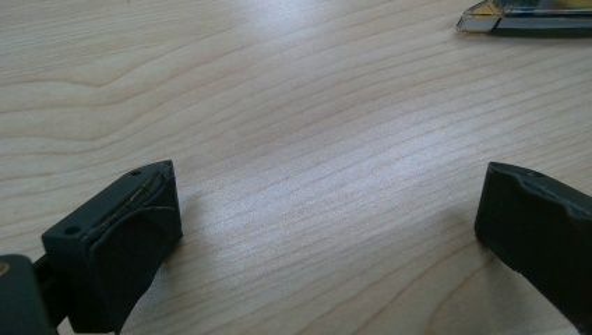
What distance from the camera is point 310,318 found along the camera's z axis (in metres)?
0.086

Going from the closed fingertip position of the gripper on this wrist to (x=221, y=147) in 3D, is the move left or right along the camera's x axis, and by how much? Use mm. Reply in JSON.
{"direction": "left", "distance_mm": 36}

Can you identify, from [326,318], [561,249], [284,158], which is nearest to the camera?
[561,249]

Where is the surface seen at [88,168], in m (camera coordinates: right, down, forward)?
(-0.073, 0.000, 0.106)

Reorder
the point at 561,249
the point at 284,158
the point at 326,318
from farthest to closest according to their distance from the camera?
the point at 284,158 → the point at 326,318 → the point at 561,249

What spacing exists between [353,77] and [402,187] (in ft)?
0.159

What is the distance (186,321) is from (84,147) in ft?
0.238

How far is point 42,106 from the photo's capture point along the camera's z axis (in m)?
0.116

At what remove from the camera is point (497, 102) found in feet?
0.378

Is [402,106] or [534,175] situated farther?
[402,106]

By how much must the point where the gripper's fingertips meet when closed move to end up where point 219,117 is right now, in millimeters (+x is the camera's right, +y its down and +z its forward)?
(-38, -26, 0)

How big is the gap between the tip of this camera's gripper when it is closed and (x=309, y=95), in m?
0.036

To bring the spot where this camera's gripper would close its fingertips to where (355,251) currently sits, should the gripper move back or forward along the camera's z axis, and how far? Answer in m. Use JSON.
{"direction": "back", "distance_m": 0.020}

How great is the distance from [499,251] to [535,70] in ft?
0.282

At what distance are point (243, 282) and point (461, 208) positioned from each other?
7.3 cm

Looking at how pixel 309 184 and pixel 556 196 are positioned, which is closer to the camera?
pixel 556 196

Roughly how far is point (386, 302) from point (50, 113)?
0.137 m

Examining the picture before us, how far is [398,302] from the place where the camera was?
0.088 m

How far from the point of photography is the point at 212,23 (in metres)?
0.134

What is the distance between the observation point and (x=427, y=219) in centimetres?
9.7

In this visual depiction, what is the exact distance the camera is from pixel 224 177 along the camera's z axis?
0.104 meters

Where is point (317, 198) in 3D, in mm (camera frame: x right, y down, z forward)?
(7, 10, 101)

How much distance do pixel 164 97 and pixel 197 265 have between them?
2.61 inches

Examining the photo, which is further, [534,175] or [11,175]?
[11,175]

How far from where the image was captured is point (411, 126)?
112mm

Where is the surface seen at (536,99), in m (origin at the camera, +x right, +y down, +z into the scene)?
(0.093, -0.026, 0.116)

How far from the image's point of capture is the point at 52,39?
0.428 feet
